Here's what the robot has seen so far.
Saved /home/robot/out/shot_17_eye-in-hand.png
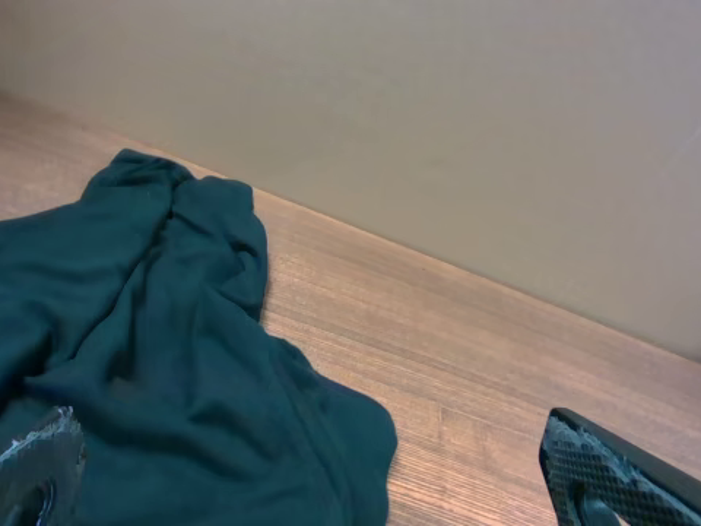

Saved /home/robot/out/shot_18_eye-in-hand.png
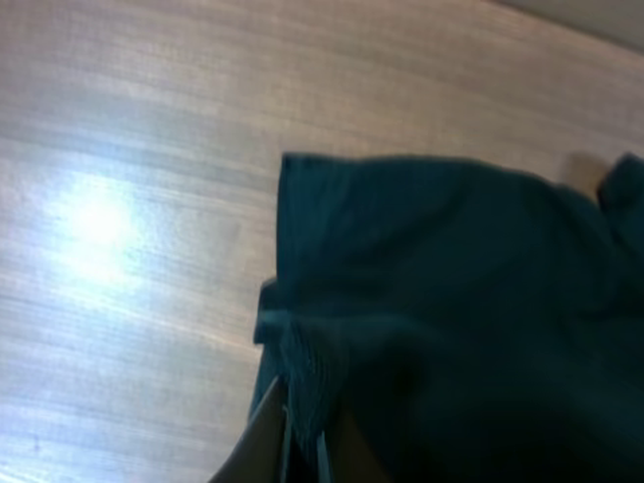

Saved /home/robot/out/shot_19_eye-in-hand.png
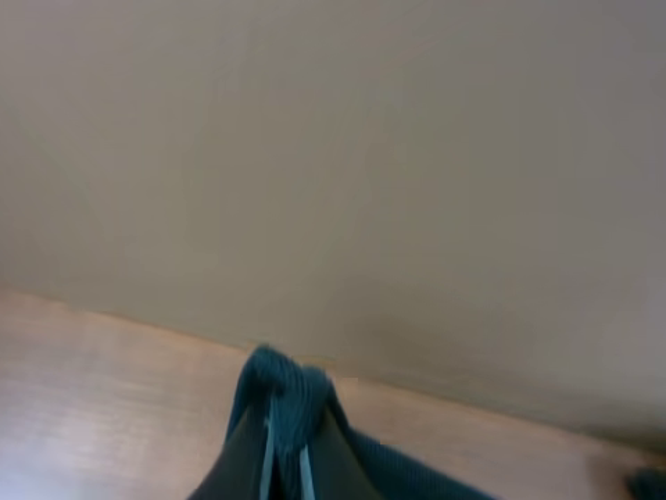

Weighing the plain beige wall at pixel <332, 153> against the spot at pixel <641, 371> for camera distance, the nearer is the plain beige wall at pixel <332, 153>.
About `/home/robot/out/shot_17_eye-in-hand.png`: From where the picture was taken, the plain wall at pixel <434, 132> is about 22in away.
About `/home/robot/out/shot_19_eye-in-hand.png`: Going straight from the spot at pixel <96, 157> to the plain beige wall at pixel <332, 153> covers 9in.
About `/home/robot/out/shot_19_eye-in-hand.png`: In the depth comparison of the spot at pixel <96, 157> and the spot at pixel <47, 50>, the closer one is the spot at pixel <47, 50>.
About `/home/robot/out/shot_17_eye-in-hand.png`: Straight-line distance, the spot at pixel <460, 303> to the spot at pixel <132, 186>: 15in.
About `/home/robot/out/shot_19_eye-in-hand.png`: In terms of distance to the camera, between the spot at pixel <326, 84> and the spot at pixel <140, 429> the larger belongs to the spot at pixel <140, 429>.
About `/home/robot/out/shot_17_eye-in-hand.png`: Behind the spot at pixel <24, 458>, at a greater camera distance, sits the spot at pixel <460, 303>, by 19in.
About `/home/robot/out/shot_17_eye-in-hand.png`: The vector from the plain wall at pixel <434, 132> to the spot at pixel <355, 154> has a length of 4in.
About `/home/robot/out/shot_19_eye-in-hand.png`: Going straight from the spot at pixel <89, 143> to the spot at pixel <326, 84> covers 9in.
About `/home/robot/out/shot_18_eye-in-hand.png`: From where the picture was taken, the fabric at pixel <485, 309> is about 14in away.
